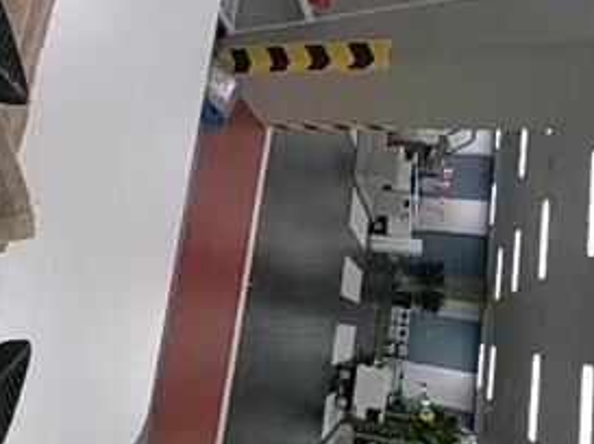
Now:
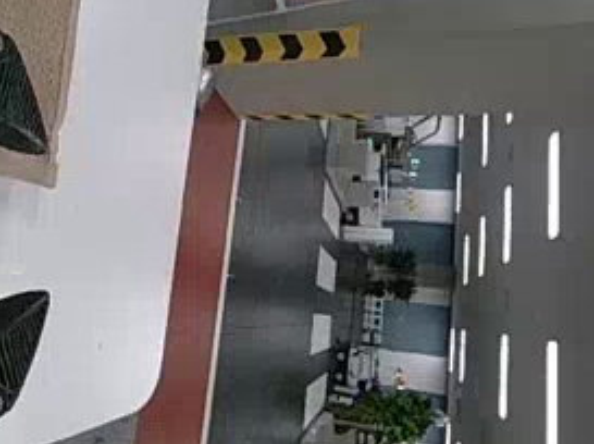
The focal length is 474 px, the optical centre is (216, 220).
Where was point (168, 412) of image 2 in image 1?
[182, 419]
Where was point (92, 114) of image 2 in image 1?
[75, 165]
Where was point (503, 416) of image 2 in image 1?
[533, 439]
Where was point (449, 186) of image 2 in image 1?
[484, 196]
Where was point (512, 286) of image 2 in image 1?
[548, 304]
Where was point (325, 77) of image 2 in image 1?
[353, 88]
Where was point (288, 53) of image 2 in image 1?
[315, 64]
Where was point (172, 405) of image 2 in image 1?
[187, 413]
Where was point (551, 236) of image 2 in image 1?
[591, 254]
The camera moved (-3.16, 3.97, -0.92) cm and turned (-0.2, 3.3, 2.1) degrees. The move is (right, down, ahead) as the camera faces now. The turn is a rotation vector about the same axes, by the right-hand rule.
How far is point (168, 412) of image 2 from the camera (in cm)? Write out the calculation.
Match in image 1: (182, 419)
Lens distortion: small
Corrected for the turn = (182, 419) rotated by (0.2, -3.3, -2.1) degrees = (162, 420)
Parallax in y = 420 - 412 = 8 px, too small to triangulate
Depth: about 250.3 cm
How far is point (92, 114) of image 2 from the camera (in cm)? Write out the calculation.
Match in image 1: (75, 165)
Lens distortion: small
Corrected for the turn = (75, 165) rotated by (0.2, -3.3, -2.1) degrees = (43, 168)
Parallax in y = 168 - 114 = 54 px
Pixels from centre = 168 - 220 = -52 px
Depth = (focal length * move down - pixels from centre * move ahead) / parallax = (474 * 3.97 - (-52) * (-0.92)) / 54 = (1881.78 - 47.84) / 54 = 1833.94 / 54 = 34.0 cm
